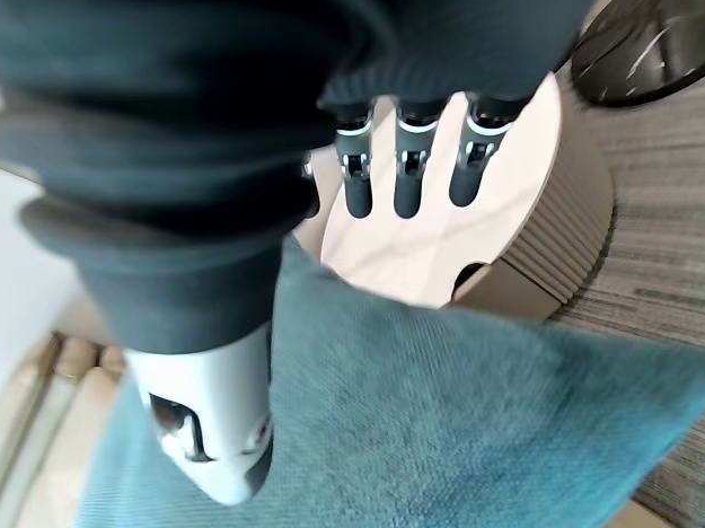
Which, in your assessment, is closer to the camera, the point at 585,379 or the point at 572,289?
the point at 585,379

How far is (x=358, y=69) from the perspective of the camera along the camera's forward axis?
0.07 metres

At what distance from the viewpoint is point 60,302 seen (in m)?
0.71

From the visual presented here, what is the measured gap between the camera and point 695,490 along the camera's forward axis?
1.439 ft

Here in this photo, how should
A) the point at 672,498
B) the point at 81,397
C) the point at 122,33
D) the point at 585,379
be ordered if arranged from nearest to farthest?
1. the point at 122,33
2. the point at 585,379
3. the point at 672,498
4. the point at 81,397

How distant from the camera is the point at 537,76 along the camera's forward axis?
88 mm

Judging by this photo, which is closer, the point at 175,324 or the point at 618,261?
the point at 175,324

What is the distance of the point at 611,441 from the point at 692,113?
0.79m

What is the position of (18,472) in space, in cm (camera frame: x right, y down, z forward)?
(-53.1, 33.1, 52.1)

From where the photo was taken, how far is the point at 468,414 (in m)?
0.11

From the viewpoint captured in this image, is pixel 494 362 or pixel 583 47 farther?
pixel 583 47

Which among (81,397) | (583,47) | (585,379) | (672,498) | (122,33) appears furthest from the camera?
(583,47)

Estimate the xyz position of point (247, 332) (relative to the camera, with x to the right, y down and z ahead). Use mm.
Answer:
(-20, 13, 65)

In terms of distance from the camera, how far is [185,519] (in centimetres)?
13.6

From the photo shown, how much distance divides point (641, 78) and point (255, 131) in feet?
2.95

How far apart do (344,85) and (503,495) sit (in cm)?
11.4

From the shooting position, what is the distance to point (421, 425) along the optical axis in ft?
0.39

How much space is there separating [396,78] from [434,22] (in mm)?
13

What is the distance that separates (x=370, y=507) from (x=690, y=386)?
9.8 centimetres

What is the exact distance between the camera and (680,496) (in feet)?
1.46

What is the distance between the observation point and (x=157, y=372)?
0.200 feet

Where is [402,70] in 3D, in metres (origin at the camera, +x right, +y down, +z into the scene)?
(0.010, -0.039, 0.075)

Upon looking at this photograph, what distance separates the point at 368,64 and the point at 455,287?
486 mm
